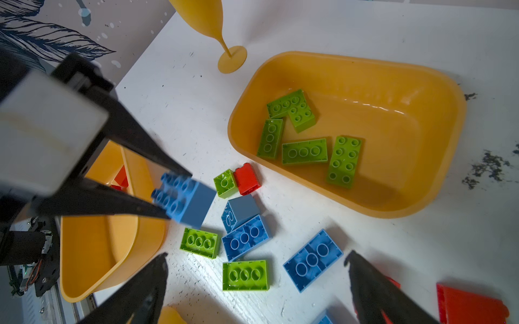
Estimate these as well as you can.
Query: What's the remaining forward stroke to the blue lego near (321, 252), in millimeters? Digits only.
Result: 80
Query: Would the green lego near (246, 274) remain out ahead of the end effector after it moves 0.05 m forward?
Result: yes
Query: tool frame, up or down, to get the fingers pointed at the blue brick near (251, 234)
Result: down
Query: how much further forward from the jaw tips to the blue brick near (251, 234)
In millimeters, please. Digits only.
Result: 113
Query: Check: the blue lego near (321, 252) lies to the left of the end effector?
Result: no
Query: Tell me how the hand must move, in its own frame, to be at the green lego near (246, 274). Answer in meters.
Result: left: 0.015, then down: 0.152, then forward: 0.091
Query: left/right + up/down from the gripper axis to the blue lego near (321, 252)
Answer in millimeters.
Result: right: 75, then down: 97
